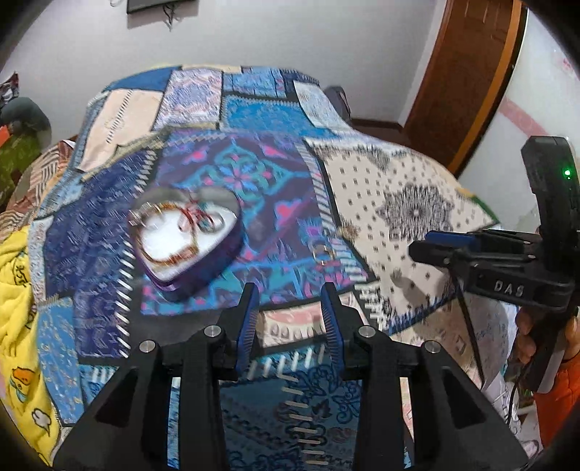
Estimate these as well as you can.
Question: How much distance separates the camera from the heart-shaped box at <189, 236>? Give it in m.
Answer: I'd say 0.161 m.

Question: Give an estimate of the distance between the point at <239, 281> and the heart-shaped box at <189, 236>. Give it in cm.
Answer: Approximately 5.4 cm.

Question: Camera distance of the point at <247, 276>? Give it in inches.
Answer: The camera is 6.9 in from the point at <247, 276>.

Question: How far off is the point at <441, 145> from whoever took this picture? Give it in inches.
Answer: Roughly 59.2 in.

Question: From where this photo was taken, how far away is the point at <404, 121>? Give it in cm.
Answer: About 183.1 cm.

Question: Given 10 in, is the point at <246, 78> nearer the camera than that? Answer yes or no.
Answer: No.

